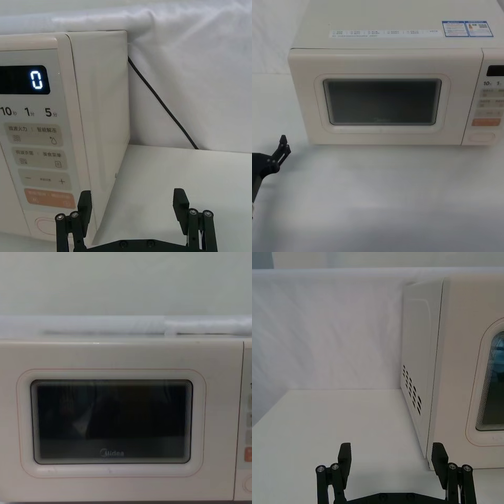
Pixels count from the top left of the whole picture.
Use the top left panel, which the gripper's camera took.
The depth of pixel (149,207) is 32 cm.
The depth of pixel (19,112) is 18 cm.
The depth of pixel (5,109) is 19 cm.
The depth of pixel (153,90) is 45 cm.
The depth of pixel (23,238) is 28 cm.
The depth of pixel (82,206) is 15 cm.
